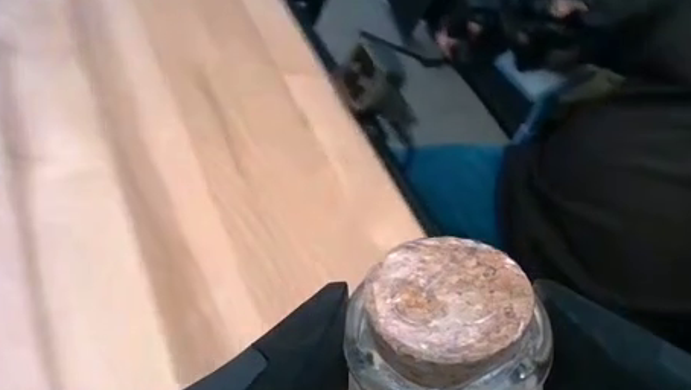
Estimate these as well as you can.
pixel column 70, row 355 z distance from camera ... 0.21m
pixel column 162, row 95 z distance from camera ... 0.34m
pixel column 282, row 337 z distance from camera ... 0.08m
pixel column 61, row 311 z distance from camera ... 0.22m
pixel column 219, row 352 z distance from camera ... 0.24m
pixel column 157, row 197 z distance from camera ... 0.28m
